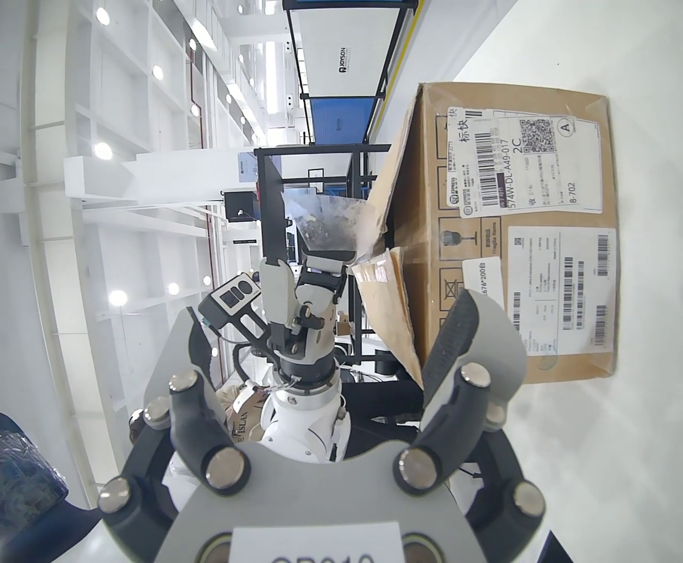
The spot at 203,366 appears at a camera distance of 0.090 m.
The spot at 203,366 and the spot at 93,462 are 4.297 m apart.
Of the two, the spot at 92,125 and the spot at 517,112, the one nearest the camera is the spot at 517,112.
